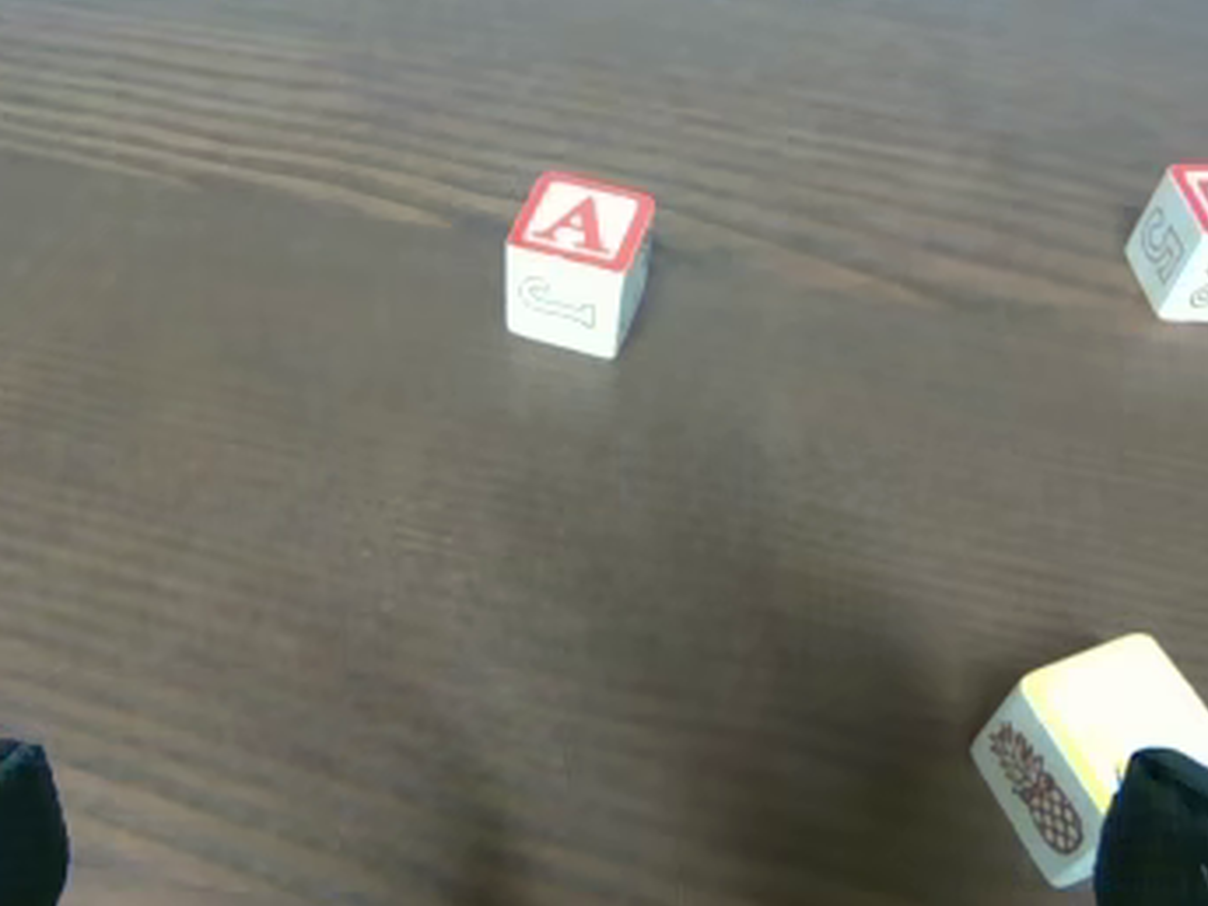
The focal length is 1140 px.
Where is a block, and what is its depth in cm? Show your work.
Position in the image: (1104, 704)
Edges: (1001, 810), (1193, 693)
Apparent span = √((1193 − 1001)² + (810 − 693)²) = 225 px
True span ≈ 4.1 cm
Distance = focal length × true span / apparent span = 1140 × 4.1 / 225 = 20.8 cm
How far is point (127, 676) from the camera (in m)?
0.23
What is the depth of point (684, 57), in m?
0.38
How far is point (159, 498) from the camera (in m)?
0.26
